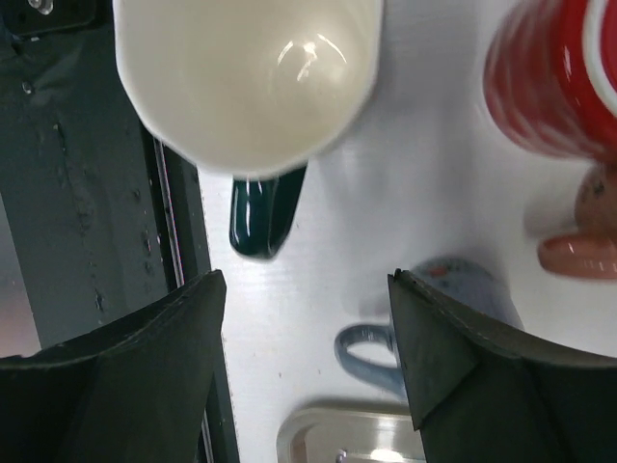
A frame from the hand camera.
If I nudge the brown mug at column 585, row 253 horizontally to increase its separation from the gripper, does it move left or right?
right
Suppose the photo is turned upside down. Does the red mug at column 551, row 60 end up nearer the top than the brown mug at column 585, row 253?
no
With col = int(2 * x / width), which index would the red mug at column 551, row 60 get, column 0 or column 1?
column 1
To set a cup down as far from the brown mug at column 585, row 253 as possible, which side of the image should it go on, right or left?
left
